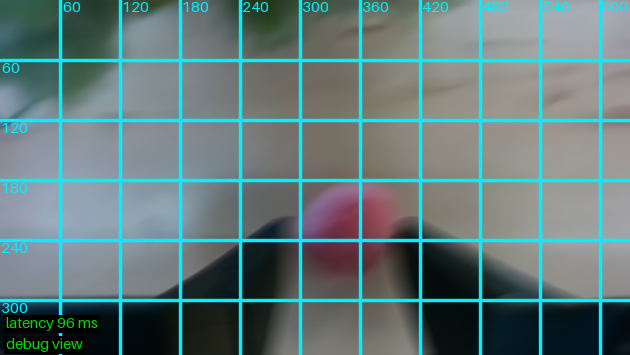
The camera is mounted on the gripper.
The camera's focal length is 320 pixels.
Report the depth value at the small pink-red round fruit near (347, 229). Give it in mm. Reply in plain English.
It's 103mm away.
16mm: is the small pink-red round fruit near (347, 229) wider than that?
Yes
